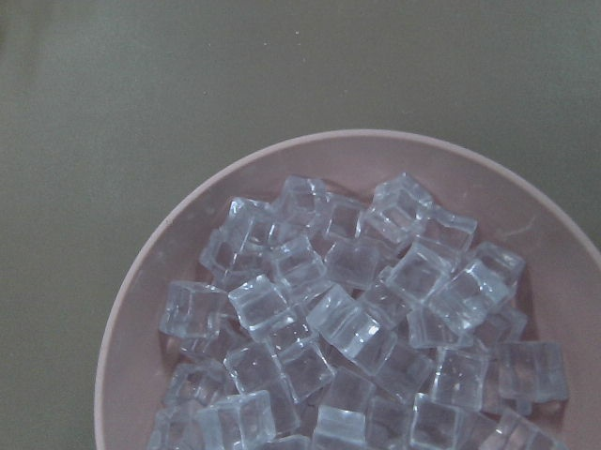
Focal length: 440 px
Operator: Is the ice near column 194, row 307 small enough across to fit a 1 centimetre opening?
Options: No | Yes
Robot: No
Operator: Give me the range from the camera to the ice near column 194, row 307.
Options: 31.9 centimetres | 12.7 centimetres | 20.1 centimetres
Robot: 20.1 centimetres
